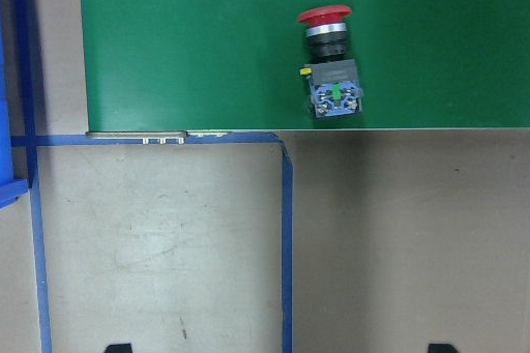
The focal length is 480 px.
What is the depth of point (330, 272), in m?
0.470
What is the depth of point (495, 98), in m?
0.377
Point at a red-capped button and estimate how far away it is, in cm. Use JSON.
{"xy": [332, 13], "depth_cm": 35.1}
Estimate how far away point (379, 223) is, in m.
0.463
